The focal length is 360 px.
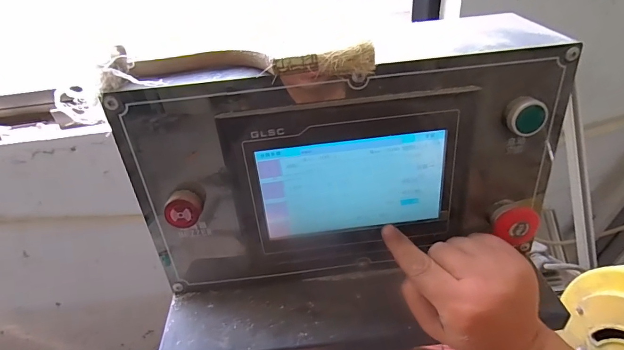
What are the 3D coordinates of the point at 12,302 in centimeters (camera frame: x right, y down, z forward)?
(-85.2, 36.2, 102.5)

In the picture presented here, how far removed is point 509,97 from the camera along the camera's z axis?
28.3cm

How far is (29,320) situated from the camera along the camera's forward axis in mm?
1084

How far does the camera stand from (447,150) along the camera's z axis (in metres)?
0.295

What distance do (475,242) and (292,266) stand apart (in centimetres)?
16.5

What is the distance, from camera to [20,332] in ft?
3.624

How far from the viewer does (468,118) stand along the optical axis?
28.4cm

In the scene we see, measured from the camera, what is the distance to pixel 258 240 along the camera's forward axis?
321 millimetres

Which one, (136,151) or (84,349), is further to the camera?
(84,349)

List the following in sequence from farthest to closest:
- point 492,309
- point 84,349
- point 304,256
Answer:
point 84,349 → point 304,256 → point 492,309

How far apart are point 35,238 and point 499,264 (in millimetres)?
1028

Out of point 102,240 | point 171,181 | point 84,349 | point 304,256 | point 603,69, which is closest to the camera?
point 171,181

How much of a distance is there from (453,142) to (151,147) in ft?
0.800

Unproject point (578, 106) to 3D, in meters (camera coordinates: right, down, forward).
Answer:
(0.530, -0.137, 0.719)

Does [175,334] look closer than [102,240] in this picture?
Yes

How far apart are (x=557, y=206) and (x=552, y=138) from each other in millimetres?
783

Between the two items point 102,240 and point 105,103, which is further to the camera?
point 102,240

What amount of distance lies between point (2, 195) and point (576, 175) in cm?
122.0

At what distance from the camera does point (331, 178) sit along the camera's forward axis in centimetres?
30.1

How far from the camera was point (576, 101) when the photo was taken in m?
0.718

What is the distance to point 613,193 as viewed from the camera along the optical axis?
88.9 cm

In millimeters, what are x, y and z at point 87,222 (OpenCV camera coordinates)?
(-552, 117, 886)

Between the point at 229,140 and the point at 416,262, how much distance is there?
171mm
